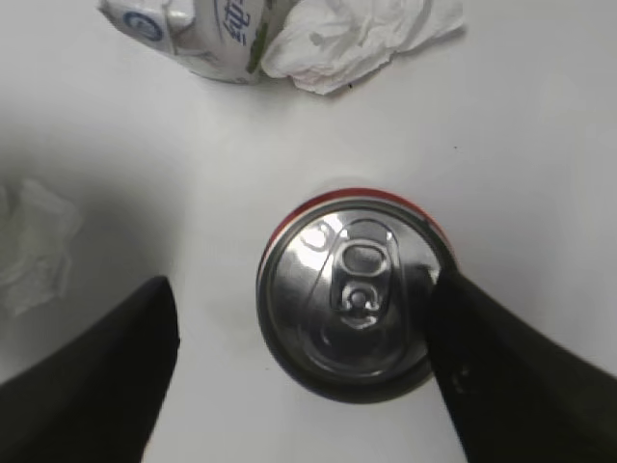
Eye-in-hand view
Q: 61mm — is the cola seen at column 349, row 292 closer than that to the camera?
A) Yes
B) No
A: B) No
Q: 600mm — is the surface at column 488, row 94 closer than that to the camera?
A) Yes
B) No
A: A) Yes
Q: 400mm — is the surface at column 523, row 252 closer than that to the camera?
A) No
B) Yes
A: B) Yes
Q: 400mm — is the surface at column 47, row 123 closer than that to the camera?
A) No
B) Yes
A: B) Yes
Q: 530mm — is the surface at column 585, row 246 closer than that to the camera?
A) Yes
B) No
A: A) Yes
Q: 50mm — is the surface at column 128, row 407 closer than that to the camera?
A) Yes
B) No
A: B) No
